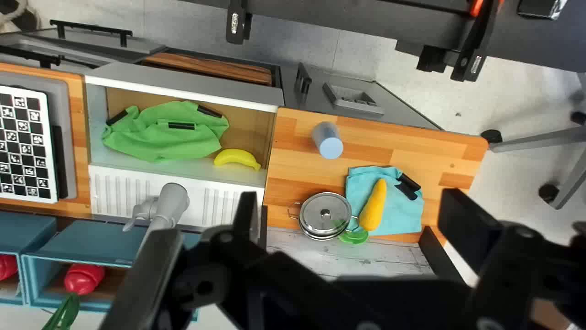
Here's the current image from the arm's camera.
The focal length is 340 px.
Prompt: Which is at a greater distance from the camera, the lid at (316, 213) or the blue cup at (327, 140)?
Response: lid

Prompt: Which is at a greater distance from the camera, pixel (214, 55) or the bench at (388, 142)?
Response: pixel (214, 55)

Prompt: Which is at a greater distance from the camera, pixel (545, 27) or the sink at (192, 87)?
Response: sink at (192, 87)

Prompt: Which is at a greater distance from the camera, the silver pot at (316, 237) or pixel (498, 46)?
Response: silver pot at (316, 237)

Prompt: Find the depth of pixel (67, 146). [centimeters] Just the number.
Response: 60.3

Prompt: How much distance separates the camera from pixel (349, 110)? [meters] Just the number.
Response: 0.670

